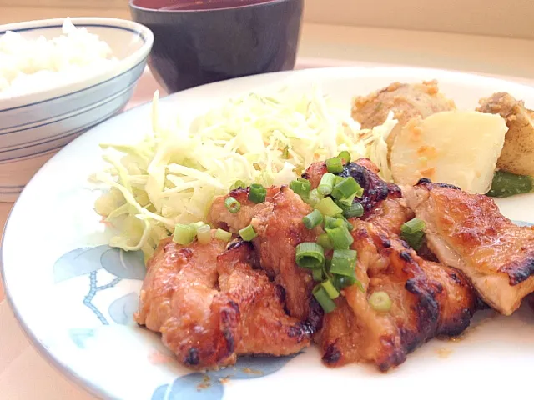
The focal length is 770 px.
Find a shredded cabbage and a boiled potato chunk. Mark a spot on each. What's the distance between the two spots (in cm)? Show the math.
Shredded cabbage: at (223, 160), depth ≈ 32.3 cm
Boiled potato chunk: at (450, 149), depth ≈ 31.6 cm
Difference across the image ≈ 9.4 cm
Depth difference = 32.3 - 31.6 = 0.7 cm
Distance = √(difference across the image² + depth difference²) = √(9.4² + 0.7²) = 9.4 cm
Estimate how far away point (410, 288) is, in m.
0.239
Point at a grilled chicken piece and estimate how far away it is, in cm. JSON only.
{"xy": [394, 276], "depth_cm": 24.7}
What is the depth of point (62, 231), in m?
0.286
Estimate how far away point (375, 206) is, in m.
0.272
